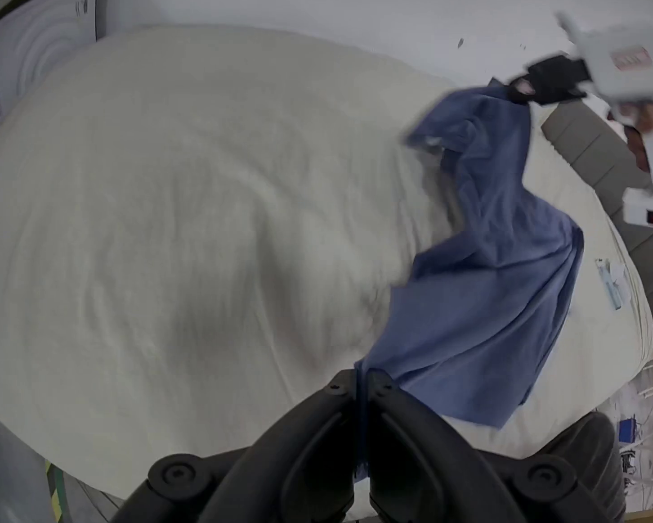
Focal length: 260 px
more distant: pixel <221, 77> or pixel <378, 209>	Pixel <221, 77>.
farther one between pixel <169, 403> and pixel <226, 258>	Pixel <226, 258>.
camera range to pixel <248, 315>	20.8cm.
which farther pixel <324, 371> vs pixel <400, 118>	Pixel <400, 118>.
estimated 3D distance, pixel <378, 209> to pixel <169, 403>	29.1cm.
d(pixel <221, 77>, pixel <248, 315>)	45.5cm.
